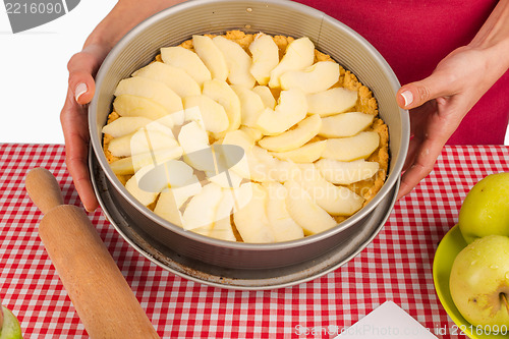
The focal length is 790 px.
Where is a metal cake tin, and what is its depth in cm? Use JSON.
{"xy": [237, 275], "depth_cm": 64.3}
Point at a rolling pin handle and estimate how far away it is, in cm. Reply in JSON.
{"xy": [43, 189], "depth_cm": 69.5}
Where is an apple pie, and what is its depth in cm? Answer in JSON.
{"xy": [247, 138], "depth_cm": 70.2}
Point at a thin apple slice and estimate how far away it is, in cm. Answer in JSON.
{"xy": [145, 160], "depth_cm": 67.7}
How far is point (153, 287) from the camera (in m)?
0.677
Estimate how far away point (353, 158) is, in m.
0.705
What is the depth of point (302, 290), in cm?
68.0
